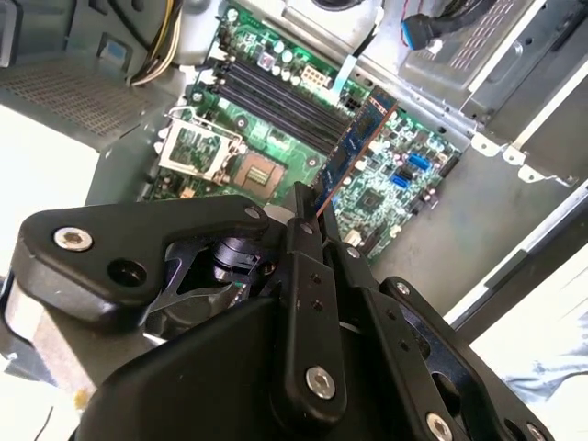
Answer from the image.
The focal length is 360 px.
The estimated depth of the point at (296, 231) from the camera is 12cm.
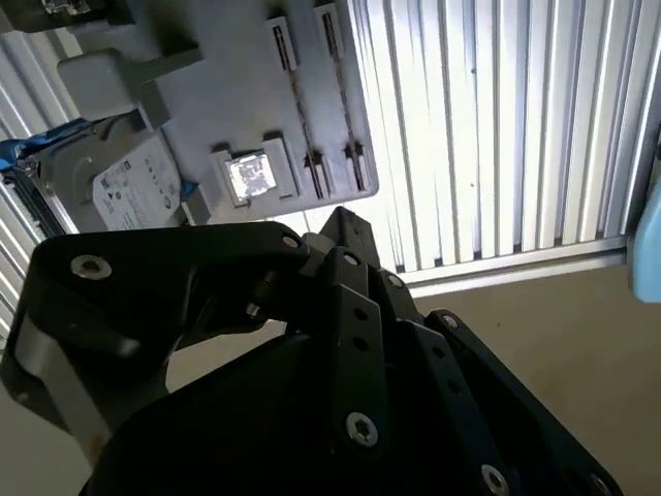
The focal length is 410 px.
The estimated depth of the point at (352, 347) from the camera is 8cm.
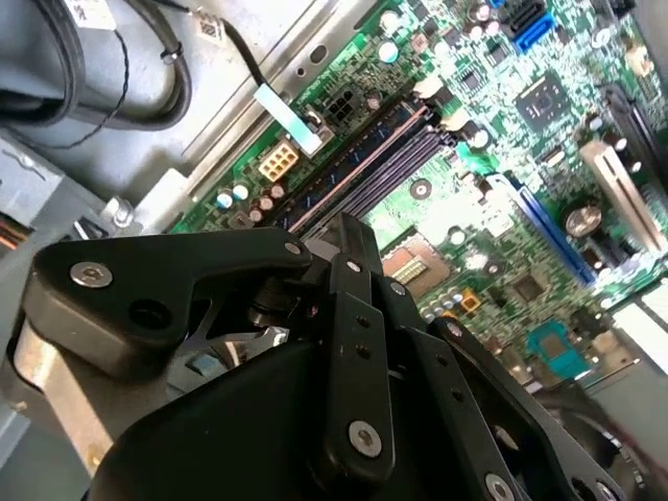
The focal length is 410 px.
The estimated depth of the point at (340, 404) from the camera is 7cm.
